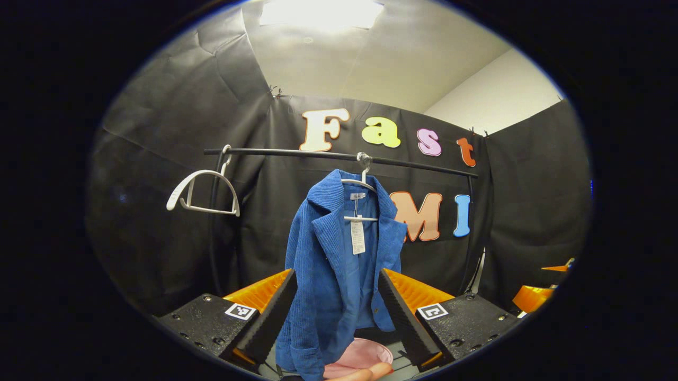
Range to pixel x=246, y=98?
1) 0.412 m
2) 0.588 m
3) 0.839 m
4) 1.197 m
2) 0.588 m
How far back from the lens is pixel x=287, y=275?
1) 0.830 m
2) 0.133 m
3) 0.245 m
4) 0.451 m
2) 0.133 m
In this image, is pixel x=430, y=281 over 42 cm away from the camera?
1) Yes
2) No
1) Yes
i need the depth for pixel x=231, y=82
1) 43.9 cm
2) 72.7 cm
1) 43.9 cm
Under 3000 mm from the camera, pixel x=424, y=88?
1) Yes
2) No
1) Yes
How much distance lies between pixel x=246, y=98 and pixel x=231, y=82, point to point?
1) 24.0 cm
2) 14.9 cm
2) 14.9 cm
